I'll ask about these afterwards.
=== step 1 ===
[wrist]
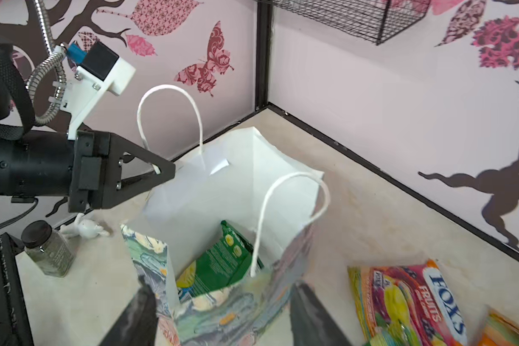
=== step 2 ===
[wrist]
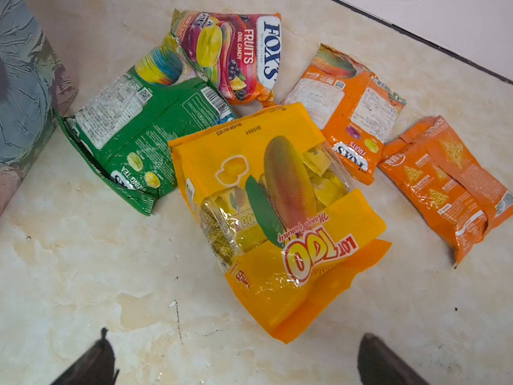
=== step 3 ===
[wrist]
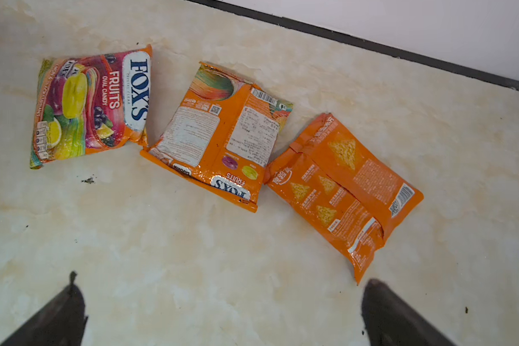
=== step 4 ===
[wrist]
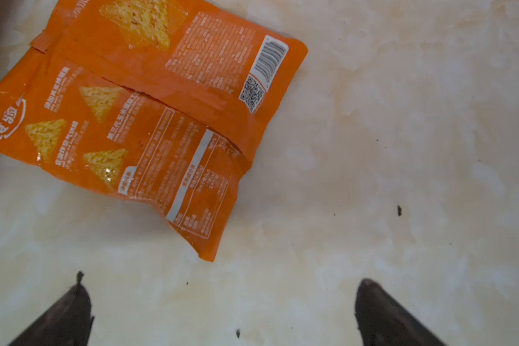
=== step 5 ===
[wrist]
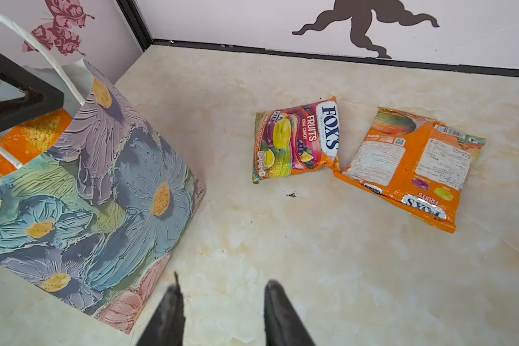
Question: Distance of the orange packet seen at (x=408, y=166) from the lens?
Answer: about 358 mm

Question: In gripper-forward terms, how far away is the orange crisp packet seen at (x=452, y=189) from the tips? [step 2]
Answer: about 204 mm

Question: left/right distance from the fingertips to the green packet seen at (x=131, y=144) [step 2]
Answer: 95 mm left

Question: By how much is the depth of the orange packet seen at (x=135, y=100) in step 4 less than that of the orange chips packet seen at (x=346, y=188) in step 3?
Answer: 168 mm

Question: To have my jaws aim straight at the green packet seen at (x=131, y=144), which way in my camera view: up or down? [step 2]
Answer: up

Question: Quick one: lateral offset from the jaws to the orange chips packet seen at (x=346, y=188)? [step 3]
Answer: 141 mm right

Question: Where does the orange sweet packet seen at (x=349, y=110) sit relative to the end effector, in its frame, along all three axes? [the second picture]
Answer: 134 mm right, 33 mm up and 252 mm forward

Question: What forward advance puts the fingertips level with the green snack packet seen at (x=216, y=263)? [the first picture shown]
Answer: about 246 mm

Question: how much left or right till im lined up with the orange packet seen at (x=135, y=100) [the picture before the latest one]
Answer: 42 mm left

